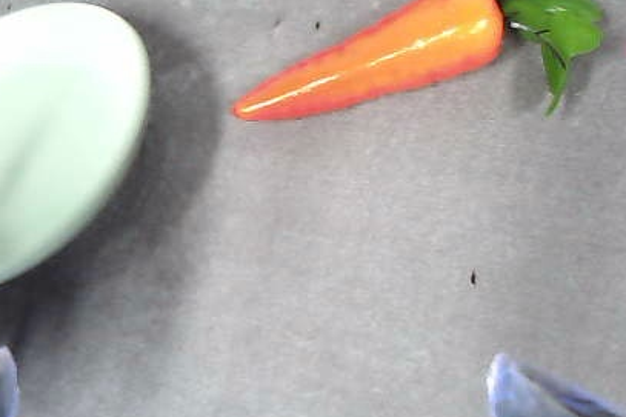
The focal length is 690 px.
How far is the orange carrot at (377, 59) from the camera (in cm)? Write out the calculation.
Physical size ≈ 13.7 cm
Edge pixels: (237, 116), (500, 11)
Size in the image = √((500 − 237)² + (116 − 11)²) = 283 px
Depth = focal length × physical size / size in the image = 690 × 13.7 / 283 = 33.4 cm
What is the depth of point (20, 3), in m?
0.46
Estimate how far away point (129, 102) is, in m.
0.36
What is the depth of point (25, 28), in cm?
42.2
